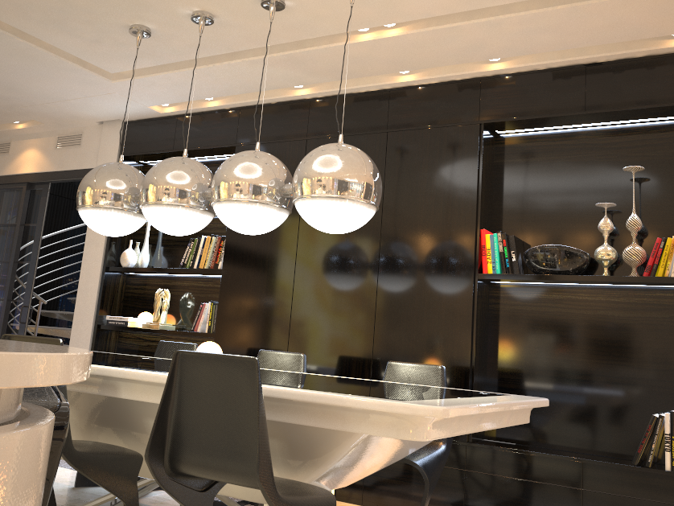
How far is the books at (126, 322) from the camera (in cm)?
567.4
